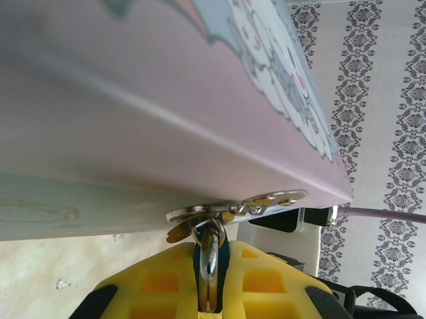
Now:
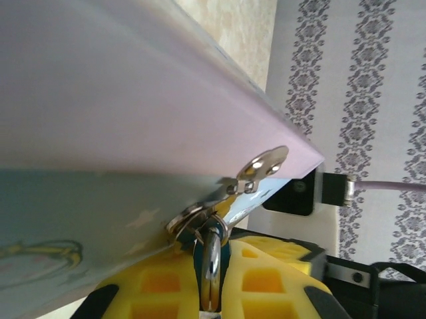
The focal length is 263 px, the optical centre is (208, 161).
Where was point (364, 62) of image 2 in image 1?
[351, 73]
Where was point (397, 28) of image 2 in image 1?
[381, 43]
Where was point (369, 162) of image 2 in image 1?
[355, 168]
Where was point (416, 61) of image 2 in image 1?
[398, 74]
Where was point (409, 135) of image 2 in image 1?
[392, 144]
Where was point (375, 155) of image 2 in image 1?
[361, 162]
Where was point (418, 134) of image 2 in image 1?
[400, 142]
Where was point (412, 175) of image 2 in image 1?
[395, 181]
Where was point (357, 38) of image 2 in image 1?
[344, 50]
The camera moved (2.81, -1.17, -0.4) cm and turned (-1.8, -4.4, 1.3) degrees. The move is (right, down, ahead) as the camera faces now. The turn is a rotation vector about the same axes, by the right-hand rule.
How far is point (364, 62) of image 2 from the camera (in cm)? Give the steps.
In image 1: (351, 73)
Lens distortion: small
Without the rotation = (351, 73) rotated by (1.8, 4.4, -1.3) degrees = (378, 56)
Parallax in x = 378 − 364 = 14 px
Pixels from centre = 378 − 208 = 170 px
Depth = (focal length × move right − pixels from centre × move ahead) / parallax = (263 × 2.81 − 170 × (-0.4)) / 14 = (739.03 − (-68)) / 14 = 807.03 / 14 = 57.6 cm
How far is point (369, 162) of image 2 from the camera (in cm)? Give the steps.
In image 1: (355, 168)
Lens distortion: small
Without the rotation = (355, 168) rotated by (1.8, 4.4, -1.3) degrees = (383, 156)
Parallax in x = 383 − 369 = 14 px
Pixels from centre = 383 − 208 = 175 px
Depth = (focal length × move right − pixels from centre × move ahead) / parallax = (263 × 2.81 − 175 × (-0.4)) / 14 = (739.03 − (-70)) / 14 = 809.03 / 14 = 57.8 cm
